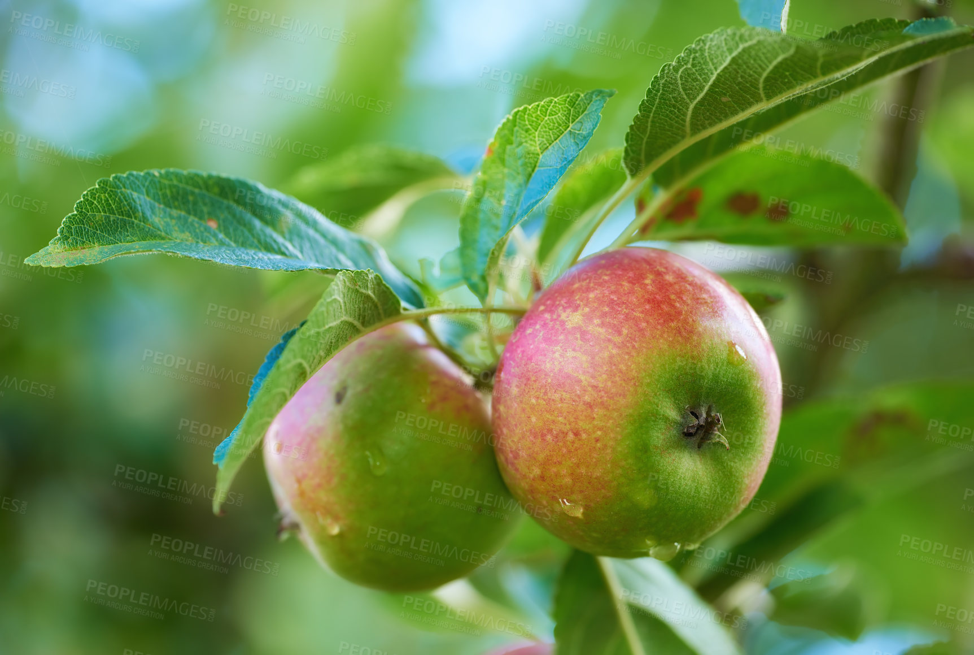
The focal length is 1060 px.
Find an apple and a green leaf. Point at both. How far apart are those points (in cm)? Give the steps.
Apple: pixel (636, 406), depth ≈ 22.6 cm
Green leaf: pixel (209, 227), depth ≈ 24.8 cm
Difference across the image ≈ 10.5 cm
Depth difference = 24.8 − 22.6 = 2.2 cm
Straight-line distance = √(difference across the image² + depth difference²) = √(10.5² + 2.2²) = 10.7 cm
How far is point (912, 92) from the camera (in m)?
0.37
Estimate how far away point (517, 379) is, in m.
0.24
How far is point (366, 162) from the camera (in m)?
0.34
